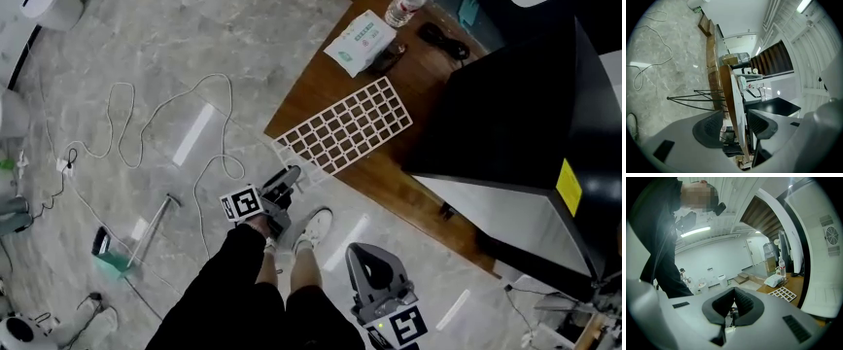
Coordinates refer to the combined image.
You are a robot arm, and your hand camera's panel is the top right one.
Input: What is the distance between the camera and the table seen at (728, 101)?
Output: 133 mm, roughly.
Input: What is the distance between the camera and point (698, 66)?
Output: 892 mm, roughly.
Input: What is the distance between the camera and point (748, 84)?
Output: 579 mm, roughly.
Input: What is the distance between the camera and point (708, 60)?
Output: 1163 mm, roughly.
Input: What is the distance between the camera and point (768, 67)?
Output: 2178 mm, roughly.
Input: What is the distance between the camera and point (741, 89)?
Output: 378 mm, roughly.
